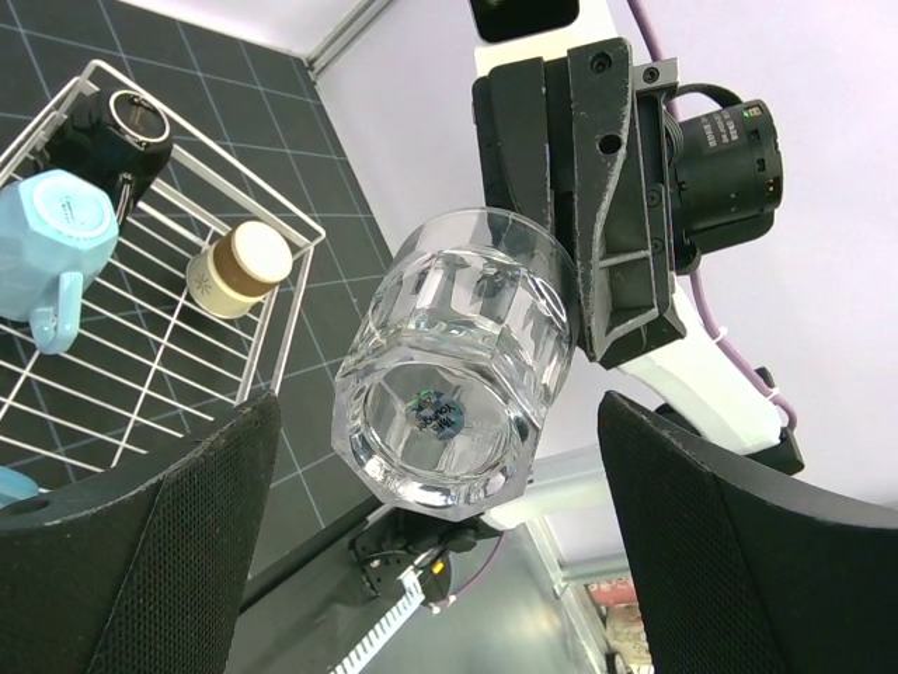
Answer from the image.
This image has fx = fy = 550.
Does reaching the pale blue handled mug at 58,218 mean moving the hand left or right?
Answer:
left
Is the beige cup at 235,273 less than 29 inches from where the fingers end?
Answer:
yep
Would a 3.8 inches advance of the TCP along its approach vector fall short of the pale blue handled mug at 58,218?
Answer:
yep
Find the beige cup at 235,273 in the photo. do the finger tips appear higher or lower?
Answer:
lower
